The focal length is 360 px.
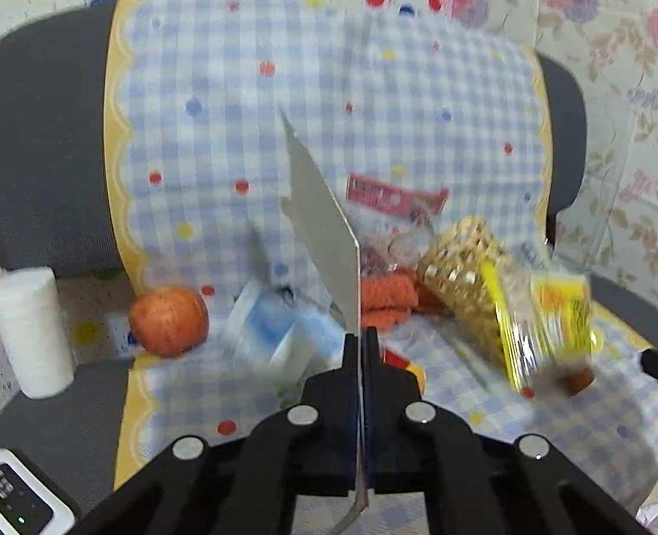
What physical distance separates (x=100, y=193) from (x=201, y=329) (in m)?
0.163

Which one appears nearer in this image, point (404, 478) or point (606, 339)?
point (404, 478)

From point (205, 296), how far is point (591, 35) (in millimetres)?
792

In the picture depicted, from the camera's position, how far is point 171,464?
61mm

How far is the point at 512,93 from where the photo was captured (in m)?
0.420

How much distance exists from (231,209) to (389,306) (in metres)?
0.190

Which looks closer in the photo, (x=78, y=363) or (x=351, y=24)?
(x=351, y=24)

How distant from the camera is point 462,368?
30.7 cm

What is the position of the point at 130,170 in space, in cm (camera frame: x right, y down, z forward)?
(-18.1, -8.6, 28.4)

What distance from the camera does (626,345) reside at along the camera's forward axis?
32.9cm

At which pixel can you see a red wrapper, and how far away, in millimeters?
[394, 198], 314 millimeters

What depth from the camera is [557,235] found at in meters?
0.651

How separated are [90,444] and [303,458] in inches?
10.34

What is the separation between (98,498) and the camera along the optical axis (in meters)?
0.181

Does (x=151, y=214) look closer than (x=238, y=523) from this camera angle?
No

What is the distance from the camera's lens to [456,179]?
42.5cm

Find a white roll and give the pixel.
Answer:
[30,330]

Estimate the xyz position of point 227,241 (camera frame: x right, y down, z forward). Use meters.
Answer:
(-0.100, -0.025, 0.347)

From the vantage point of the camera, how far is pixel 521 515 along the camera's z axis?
0.051 metres

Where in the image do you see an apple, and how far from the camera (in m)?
(168, 321), 0.309 m

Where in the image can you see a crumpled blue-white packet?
[270, 323]
